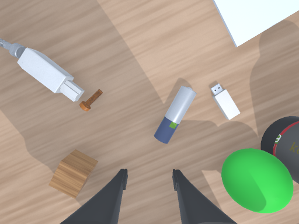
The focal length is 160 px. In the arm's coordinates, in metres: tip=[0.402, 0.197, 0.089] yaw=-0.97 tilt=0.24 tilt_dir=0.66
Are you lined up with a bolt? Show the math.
Bolt: pixel (90, 101)
Going straight down, the gripper lands at: (150, 171)
Gap right in the picture ≈ -0.052 m
Gap up in the picture ≈ 0.067 m
Picture right, in the arm's axes = (cos(yaw), sin(yaw)) = (cos(-0.97), sin(-0.97)) = (0.565, -0.825)
Picture up, in the arm's axes = (-sin(yaw), cos(yaw)) = (0.825, 0.565)
Move = gap right × picture right + gap up × picture up = -0.052 × (0.565, -0.825) + 0.067 × (0.825, 0.565) = (0.026, 0.081) m
Target = tip + move = (0.402, 0.197) + (0.026, 0.081) = (0.428, 0.278) m
Distance to move = √(0.026² + 0.081²) = 0.085 m
Lined up (within 0.02 m)? 0.085 ≥ 0.02, so no
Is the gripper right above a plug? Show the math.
Plug: pixel (225, 102)
Going straight down, the gripper lands at: (150, 171)
Gap right in the picture ≈ 0.064 m
Gap up in the picture ≈ 0.068 m
Picture right, in the arm's axes = (cos(yaw), sin(yaw)) = (cos(-0.97), sin(-0.97)) = (0.565, -0.825)
Picture up, in the arm's axes = (-sin(yaw), cos(yaw)) = (0.825, 0.565)
Move = gap right × picture right + gap up × picture up = 0.064 × (0.565, -0.825) + 0.068 × (0.825, 0.565) = (0.092, -0.014) m
Target = tip + move = (0.402, 0.197) + (0.092, -0.014) = (0.494, 0.183) m
Distance to move = √(0.092² + (-0.014)²) = 0.093 m
Lined up (within 0.02 m)? 0.093 ≥ 0.02, so no
